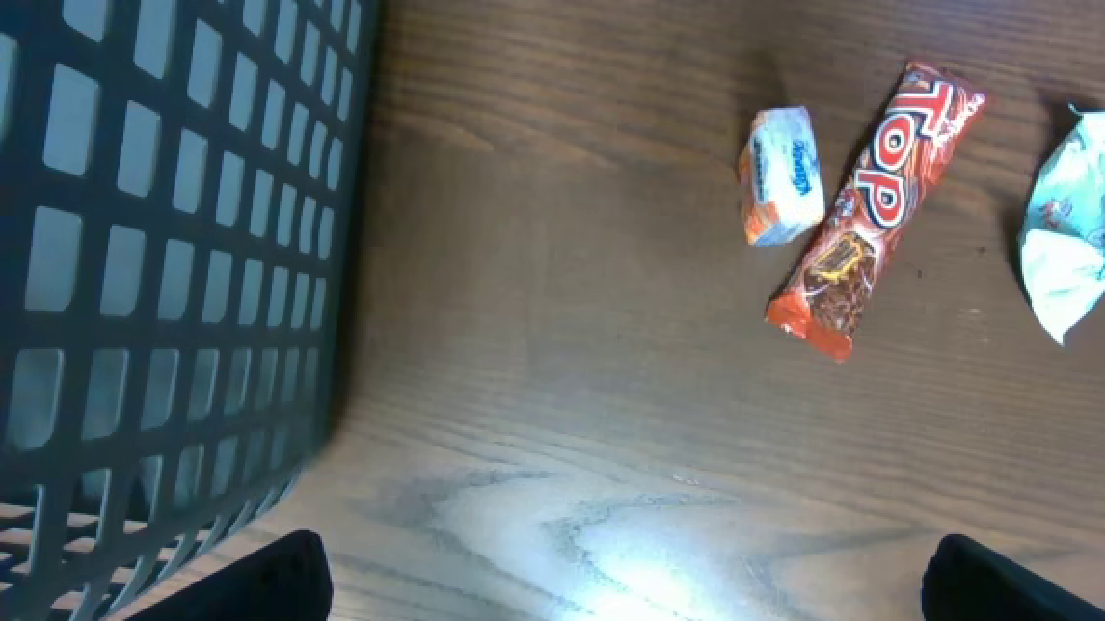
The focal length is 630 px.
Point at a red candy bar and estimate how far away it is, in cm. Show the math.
Location: (936, 105)
Opposite edges: (803, 339), (953, 76)
Size in the image = √((953 - 803)² + (339 - 76)²) = 303 px
Actual size ≈ 16.6 cm
Distance from the camera = focal length × actual size / size in the image = 630 × 16.6 / 303 = 34.5 cm
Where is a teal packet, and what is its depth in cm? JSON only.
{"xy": [1104, 172], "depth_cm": 31.6}
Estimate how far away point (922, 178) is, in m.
0.34
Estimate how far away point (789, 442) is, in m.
0.36
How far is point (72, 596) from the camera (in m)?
0.19
